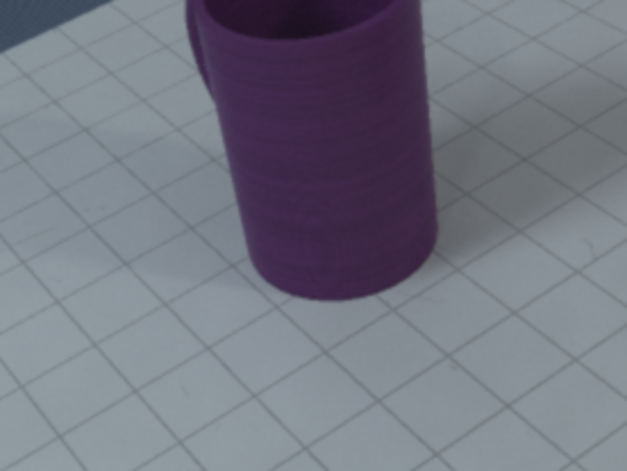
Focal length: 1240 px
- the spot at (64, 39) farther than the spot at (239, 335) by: 14.9 centimeters
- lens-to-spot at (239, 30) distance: 39.2 centimeters
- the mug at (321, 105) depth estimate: 34.9 centimeters
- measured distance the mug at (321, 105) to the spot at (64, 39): 22.7 centimeters
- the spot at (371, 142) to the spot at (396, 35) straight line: 3.2 centimeters
